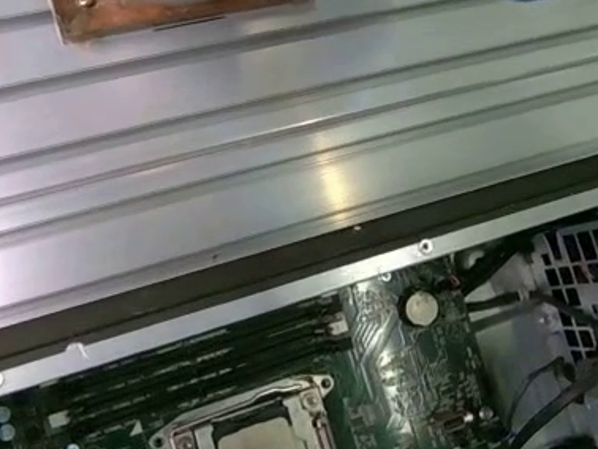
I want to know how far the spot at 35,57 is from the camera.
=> 0.362 metres
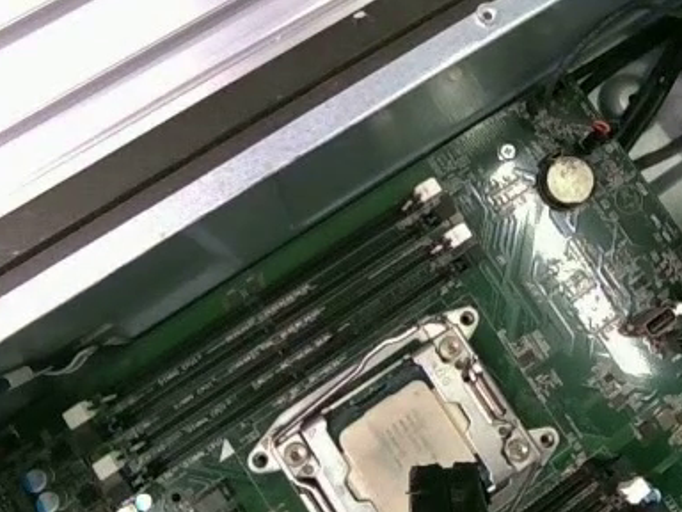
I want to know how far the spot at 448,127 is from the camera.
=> 0.266 metres
